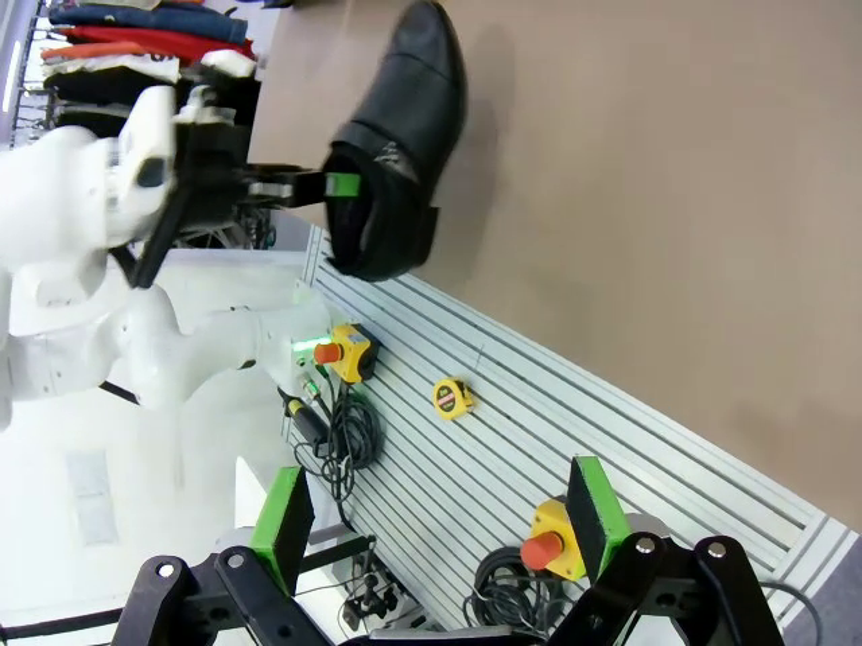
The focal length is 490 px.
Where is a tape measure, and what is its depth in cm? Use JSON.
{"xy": [453, 400], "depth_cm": 70.0}
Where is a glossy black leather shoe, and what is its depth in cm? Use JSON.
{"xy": [399, 140], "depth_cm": 39.6}
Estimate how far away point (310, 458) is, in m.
1.02
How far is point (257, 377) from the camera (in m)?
2.14
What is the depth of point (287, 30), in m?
0.79
